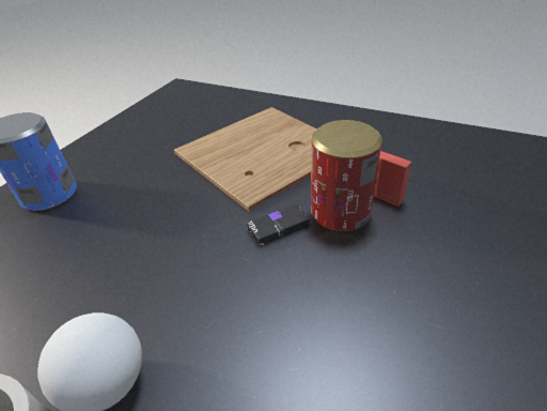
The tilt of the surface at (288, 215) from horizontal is 0°.
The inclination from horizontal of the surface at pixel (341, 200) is 90°.
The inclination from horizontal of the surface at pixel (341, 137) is 0°.
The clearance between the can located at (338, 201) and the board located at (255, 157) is 4.4 centimeters.
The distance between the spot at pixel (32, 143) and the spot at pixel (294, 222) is 32.7 centimeters.
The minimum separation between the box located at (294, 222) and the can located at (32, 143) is 25.9 centimeters.
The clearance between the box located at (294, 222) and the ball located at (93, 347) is 16.2 centimeters.
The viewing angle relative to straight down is 50°.
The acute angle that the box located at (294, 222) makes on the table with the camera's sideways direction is 27°.
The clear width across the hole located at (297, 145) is 2.7 centimeters.
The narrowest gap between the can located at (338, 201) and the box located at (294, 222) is 0.9 centimeters.
